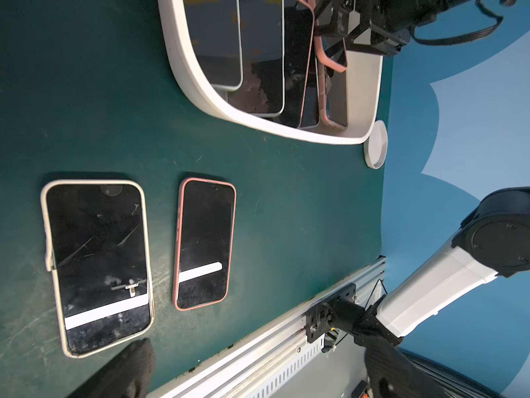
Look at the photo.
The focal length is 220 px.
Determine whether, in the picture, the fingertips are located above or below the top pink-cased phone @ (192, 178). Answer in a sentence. In the picture, the fingertips are below the top pink-cased phone @ (192, 178).
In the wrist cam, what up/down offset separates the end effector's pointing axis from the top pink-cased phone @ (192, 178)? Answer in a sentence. Measured in the wrist cam image, the top pink-cased phone @ (192, 178)'s vertical distance from the end effector's aim line is 0.4 centimeters up.
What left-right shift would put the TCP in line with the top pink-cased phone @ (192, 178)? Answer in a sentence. Compared with the fingertips, the top pink-cased phone @ (192, 178) sits off to the side by 7.8 centimeters to the left.
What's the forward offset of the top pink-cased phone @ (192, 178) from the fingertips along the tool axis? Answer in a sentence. Along where the gripper points, the separation between its tips and the top pink-cased phone @ (192, 178) is 18.1 centimeters.
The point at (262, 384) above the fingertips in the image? No.
